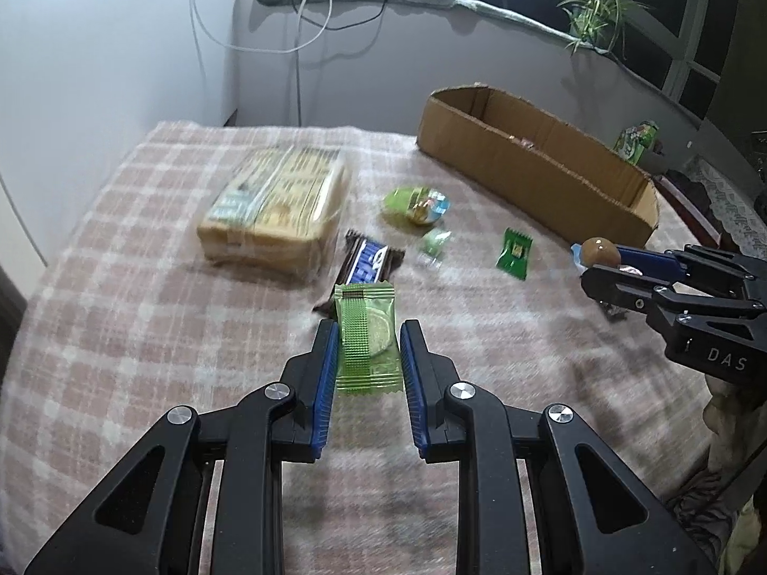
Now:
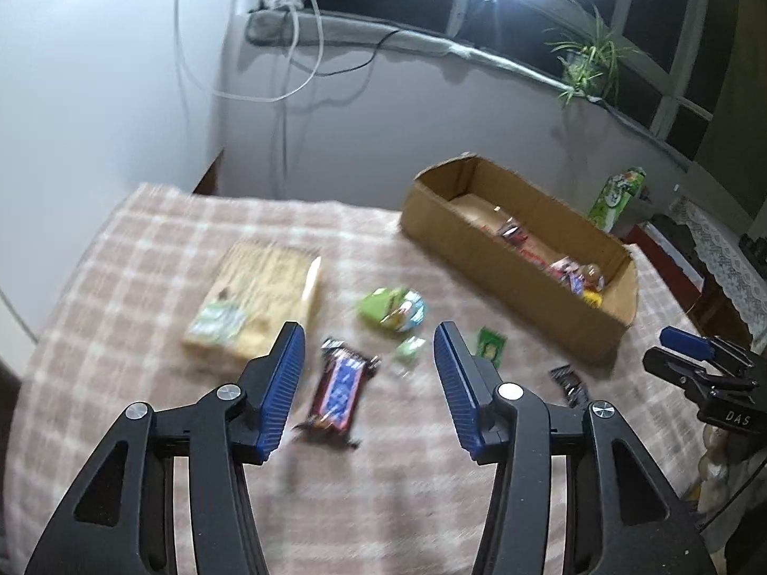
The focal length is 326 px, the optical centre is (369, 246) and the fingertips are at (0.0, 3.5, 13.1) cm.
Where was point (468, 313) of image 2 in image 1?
[491, 217]
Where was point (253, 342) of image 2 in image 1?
[274, 220]
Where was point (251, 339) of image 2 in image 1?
[272, 220]
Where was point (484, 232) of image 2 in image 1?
[504, 137]
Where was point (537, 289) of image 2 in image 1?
[561, 192]
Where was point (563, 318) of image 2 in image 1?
[588, 220]
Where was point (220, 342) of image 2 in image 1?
[238, 224]
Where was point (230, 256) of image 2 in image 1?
[251, 158]
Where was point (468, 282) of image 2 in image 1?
[488, 193]
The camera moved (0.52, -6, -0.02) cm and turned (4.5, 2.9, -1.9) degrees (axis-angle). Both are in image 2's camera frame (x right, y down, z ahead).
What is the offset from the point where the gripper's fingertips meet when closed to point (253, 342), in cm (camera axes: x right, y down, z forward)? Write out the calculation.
Same point in image 1: (274, 220)
Lens distortion: too large to triangulate
Estimated depth ≈ 18.1 cm
Right of the camera ≈ -7.0 cm
Down from the camera ≈ 5.8 cm
From the fingertips = (right, down, depth) − fingertips = (-7.0, 5.8, 18.1) − (0.0, 3.5, 13.1) = (-7.0, 2.3, 5.0) cm
Between the fingers? no
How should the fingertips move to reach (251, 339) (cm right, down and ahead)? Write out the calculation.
Same point in image 1: (272, 220)
Lens distortion: too large to triangulate
Estimated depth ≈ 18.3 cm
Right of the camera ≈ -7.2 cm
Down from the camera ≈ 5.7 cm
From the fingertips = (right, down, depth) − fingertips = (-7.2, 5.7, 18.3) − (0.0, 3.5, 13.1) = (-7.2, 2.2, 5.2) cm
Between the fingers? no
